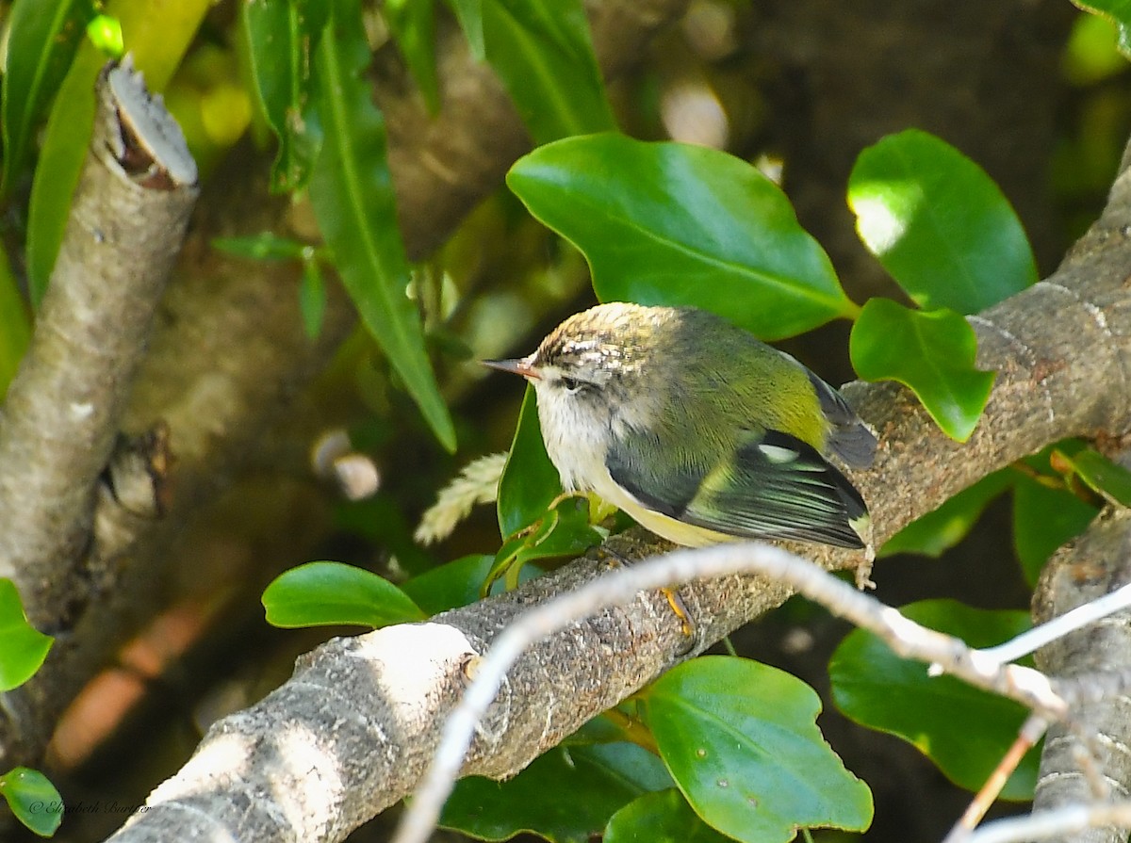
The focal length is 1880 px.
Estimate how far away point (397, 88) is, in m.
0.40
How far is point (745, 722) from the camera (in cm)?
30.4
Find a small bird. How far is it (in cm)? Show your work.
Location: (697, 429)
Opposite edges: (487, 361), (864, 507)
Apparent size = sqrt((864 - 487)^2 + (507 - 361)^2) = 404 px
Actual size ≈ 7.3 cm
Distance from the camera = focal length * actual size / apparent size = 1880 * 7.3 / 404 = 34.0 cm
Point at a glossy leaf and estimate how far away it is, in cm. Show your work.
Location: (683, 230)
Opposite edges: (516, 162), (856, 307)
Apparent size = sqrt((856 - 516)^2 + (307 - 162)^2) = 370 px
Actual size ≈ 6.8 cm
Distance from the camera = focal length * actual size / apparent size = 1880 * 6.8 / 370 = 34.6 cm
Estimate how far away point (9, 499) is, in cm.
37.5
